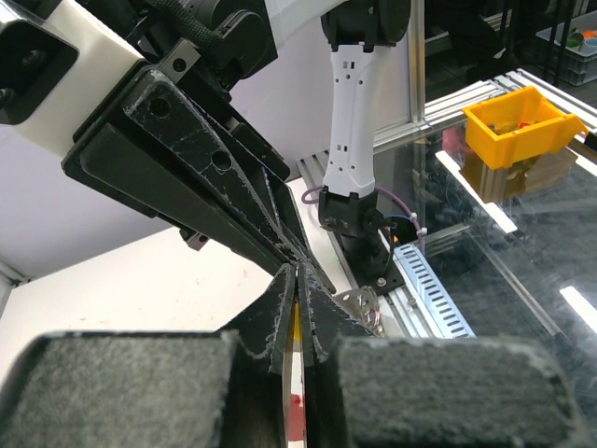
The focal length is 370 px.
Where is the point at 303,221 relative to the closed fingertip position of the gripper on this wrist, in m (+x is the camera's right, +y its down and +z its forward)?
(0.009, -0.030, 0.568)

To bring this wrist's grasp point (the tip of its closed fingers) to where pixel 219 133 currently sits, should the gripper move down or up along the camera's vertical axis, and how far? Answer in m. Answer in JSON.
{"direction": "up", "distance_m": 0.064}

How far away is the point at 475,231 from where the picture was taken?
600mm

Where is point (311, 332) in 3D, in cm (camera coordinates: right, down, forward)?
(0.3, 2.3, 8.0)

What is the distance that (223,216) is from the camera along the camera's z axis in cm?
16.7

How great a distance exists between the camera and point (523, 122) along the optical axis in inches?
28.74

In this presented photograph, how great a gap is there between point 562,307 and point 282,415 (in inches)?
21.90

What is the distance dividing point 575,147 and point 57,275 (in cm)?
108.1

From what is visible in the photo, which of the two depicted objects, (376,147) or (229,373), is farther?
(376,147)

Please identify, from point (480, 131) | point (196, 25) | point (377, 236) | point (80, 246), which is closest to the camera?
point (196, 25)

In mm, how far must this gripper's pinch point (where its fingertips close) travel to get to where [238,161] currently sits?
76

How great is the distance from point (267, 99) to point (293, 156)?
15.4 cm

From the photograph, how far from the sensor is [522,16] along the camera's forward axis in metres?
1.675

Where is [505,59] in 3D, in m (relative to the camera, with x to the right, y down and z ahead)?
(0.984, -0.803, 1.725)

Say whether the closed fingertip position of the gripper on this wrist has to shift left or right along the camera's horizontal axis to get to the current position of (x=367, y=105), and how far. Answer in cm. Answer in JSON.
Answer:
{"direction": "right", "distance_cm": 8.6}

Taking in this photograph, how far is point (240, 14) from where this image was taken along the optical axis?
0.252 meters

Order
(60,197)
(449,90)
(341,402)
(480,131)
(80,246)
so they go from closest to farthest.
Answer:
(341,402) → (480,131) → (60,197) → (80,246) → (449,90)

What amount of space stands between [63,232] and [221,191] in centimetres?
81.3

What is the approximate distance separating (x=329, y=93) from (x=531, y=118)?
40.5 centimetres

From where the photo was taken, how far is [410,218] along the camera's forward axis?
64.6 centimetres

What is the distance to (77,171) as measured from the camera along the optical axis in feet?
0.510

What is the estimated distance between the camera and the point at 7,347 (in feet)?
2.293

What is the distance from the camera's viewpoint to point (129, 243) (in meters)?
0.870

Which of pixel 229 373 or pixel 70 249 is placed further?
pixel 70 249

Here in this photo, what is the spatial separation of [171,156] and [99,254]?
0.836 meters

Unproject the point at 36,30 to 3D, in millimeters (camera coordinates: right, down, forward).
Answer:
(-90, -68, 125)
